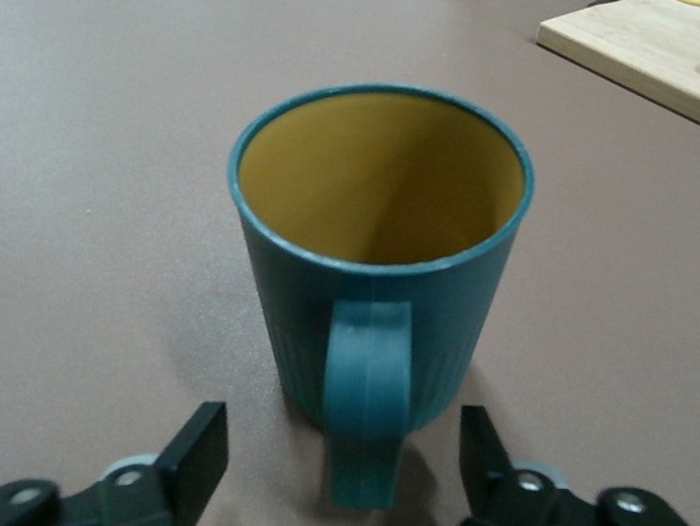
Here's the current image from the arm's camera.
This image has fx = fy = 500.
Operator: What is the depth value of the spot at pixel (210,40)? Use a full sentence.
Robot: The camera sees the spot at pixel (210,40) at a depth of 40.4 cm.
Operator: How much farther than the spot at pixel (577,375) is the spot at pixel (654,13) from the camera? Use a full sentence.
Robot: Relative to the spot at pixel (577,375), the spot at pixel (654,13) is further back by 22.0 cm.
Operator: From the camera, how far is the spot at pixel (600,320)? Use a full sentence.
Robot: From the viewpoint of this photo, the spot at pixel (600,320) is 21.3 cm away.
